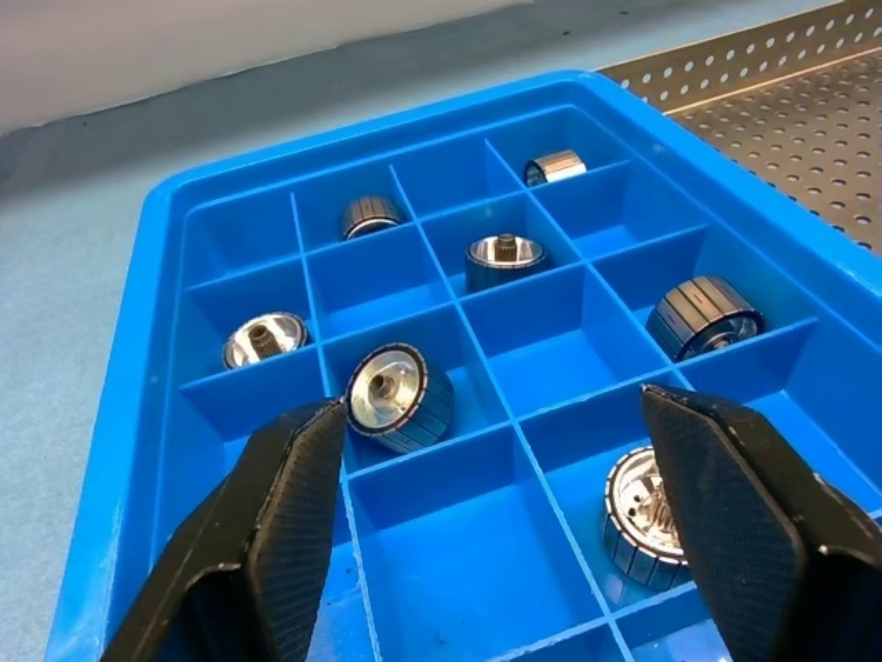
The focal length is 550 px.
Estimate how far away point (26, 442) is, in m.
0.25
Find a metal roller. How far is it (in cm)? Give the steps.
Location: (400, 396)
Edges: (355, 373), (449, 422)
Size in pixels = sqrt((449 - 355)^2 + (422 - 373)^2) = 106 px
Actual size: about 3.9 cm
Depth = focal length * actual size / size in pixels = 550 * 3.9 / 106 = 20.2 cm
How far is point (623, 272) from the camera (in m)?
0.22
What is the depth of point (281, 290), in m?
0.24
